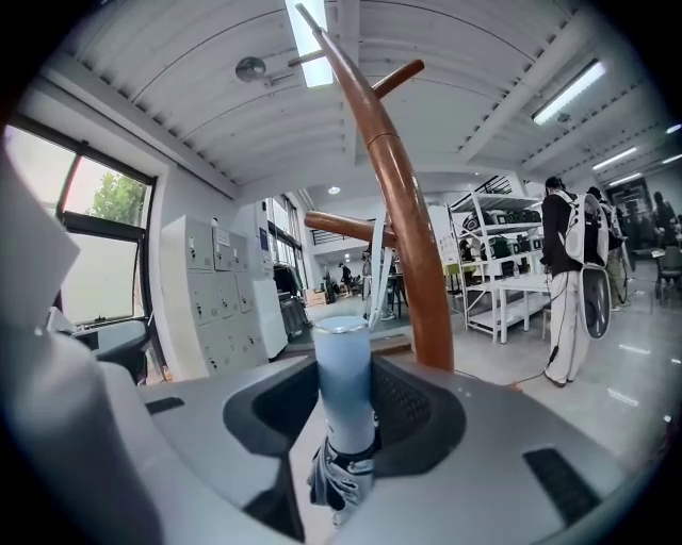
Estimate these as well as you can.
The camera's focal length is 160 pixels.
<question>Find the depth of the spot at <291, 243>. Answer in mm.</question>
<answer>I'd say 5117 mm.</answer>
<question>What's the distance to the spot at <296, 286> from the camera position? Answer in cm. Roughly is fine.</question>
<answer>Its depth is about 362 cm.</answer>
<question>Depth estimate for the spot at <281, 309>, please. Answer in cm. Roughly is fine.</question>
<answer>Its depth is about 246 cm.</answer>
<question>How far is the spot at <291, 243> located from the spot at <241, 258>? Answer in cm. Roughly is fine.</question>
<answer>It's about 359 cm.</answer>
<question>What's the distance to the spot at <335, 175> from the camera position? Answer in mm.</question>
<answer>The spot at <335, 175> sits about 2154 mm away.</answer>
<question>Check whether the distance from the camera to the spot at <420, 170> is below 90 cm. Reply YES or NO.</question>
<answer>NO</answer>
